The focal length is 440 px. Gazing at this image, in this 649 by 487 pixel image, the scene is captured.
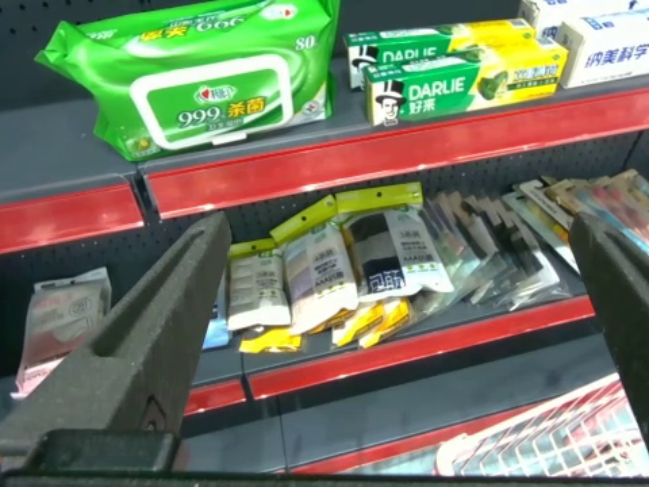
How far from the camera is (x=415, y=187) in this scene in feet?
2.534

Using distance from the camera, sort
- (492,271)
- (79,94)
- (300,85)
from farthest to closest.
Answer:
(492,271), (79,94), (300,85)

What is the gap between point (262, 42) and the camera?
32.9 centimetres

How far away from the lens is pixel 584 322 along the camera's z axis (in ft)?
3.190

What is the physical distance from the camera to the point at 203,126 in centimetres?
36.9

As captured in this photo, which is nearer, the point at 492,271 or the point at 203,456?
the point at 492,271

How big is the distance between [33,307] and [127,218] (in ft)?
1.596

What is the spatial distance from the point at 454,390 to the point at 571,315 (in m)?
0.366

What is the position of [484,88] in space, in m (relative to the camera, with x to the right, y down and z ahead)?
(0.144, -0.139, 0.386)

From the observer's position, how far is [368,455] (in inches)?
36.46

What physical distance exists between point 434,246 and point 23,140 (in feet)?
1.758

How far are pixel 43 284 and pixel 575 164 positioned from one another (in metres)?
1.011

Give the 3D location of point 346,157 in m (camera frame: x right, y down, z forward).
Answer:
(0.021, -0.076, 0.393)

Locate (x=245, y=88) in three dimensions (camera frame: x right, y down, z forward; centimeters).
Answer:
(-6.0, -12.0, 34.9)

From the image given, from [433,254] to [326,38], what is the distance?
42.0 centimetres

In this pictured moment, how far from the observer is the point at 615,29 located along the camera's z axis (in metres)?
0.383

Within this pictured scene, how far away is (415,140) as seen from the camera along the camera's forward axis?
39.4 centimetres

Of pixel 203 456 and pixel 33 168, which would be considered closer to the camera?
pixel 33 168

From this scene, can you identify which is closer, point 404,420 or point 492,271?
point 492,271

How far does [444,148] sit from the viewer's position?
0.399 meters

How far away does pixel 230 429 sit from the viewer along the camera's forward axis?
0.984m

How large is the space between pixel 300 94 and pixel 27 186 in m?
0.239

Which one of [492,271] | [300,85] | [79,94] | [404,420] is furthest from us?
[404,420]
